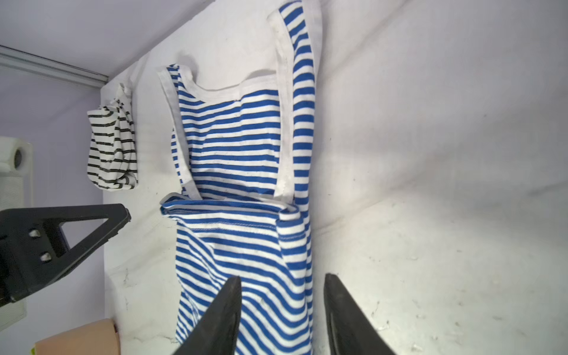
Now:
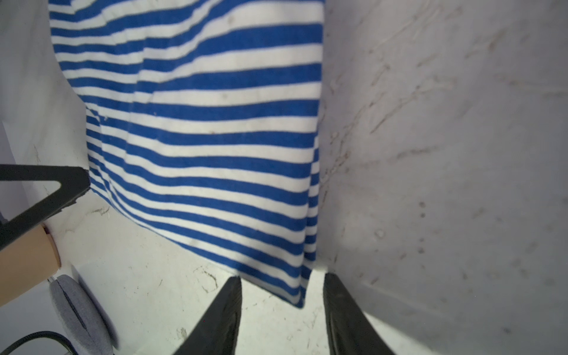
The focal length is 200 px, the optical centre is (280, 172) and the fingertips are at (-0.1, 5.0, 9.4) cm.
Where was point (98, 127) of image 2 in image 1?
[190, 313]
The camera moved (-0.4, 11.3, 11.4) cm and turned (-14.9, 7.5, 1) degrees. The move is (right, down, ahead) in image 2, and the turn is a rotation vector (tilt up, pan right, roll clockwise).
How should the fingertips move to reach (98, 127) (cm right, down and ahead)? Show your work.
In image 1: (190, 313)
Lens distortion: small, but non-square pixels can throw off triangulation
Estimated depth ≈ 13.7 cm
Right of the camera ≈ -12.5 cm
Down from the camera ≈ -2.9 cm
Offset = (right, down, depth) - fingertips = (-12.5, -2.9, 13.7) - (-0.1, 5.0, 9.4) = (-12.4, -7.9, 4.3) cm
Is that point where the fingertips would close? no
